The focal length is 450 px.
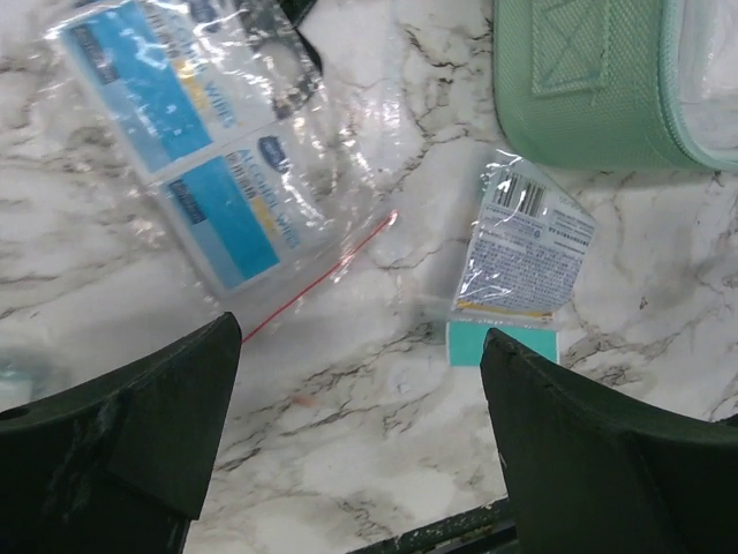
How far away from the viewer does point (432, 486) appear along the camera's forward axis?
0.24 metres

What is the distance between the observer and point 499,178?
0.20 meters

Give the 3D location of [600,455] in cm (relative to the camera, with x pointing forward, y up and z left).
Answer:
(7.2, -2.8, -3.7)

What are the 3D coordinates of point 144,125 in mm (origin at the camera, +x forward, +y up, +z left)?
(144, 51, 73)

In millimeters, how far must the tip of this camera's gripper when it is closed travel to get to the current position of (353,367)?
63

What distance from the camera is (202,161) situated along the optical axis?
0.15 metres

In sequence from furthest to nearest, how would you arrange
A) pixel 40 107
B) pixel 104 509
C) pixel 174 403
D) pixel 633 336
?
pixel 633 336 > pixel 40 107 > pixel 174 403 > pixel 104 509

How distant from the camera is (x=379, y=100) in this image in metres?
0.19

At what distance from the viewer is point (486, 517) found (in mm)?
266

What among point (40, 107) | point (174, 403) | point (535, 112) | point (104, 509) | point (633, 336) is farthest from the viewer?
point (633, 336)

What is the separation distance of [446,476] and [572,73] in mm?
202

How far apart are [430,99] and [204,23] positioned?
9.5 centimetres

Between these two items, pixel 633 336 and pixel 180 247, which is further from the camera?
pixel 633 336

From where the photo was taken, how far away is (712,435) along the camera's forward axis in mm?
61

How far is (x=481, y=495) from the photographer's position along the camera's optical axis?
10.25 inches

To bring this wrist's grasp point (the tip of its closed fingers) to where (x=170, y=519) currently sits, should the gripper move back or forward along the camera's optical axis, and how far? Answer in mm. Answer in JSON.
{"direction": "back", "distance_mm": 42}

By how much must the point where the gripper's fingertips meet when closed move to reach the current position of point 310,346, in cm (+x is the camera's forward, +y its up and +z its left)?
(4.8, -0.9, 2.0)

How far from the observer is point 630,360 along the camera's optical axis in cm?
28.8

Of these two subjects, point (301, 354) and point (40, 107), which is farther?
point (301, 354)

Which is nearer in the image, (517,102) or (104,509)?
(104,509)

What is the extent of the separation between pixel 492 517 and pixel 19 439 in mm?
267

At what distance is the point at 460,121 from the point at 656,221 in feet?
0.50

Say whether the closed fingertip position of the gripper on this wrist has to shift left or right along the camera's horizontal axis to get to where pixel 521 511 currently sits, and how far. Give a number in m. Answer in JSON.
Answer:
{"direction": "right", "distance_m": 0.043}

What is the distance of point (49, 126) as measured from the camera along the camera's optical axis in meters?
0.14

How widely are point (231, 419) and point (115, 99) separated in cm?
12.7

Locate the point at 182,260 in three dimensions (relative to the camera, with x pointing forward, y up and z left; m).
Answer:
(0.169, 0.008, 0.071)

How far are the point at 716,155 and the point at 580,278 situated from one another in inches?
4.34
